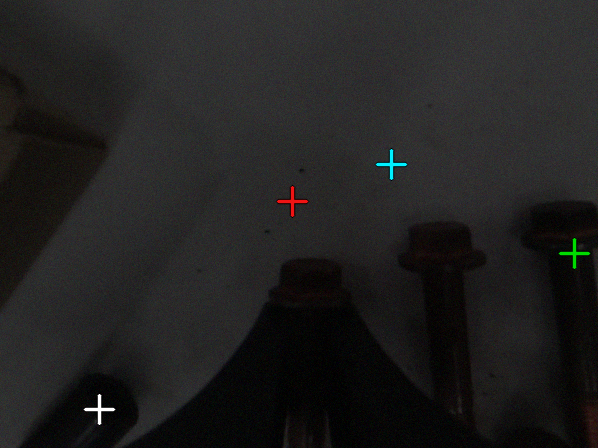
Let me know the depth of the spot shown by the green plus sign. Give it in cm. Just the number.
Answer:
10.9
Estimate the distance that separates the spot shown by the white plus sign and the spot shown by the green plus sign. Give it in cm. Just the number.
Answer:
11.9
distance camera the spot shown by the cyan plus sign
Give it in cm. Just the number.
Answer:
12.1
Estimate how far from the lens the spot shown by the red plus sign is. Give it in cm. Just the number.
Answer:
12.2
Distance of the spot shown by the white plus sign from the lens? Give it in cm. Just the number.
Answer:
11.4
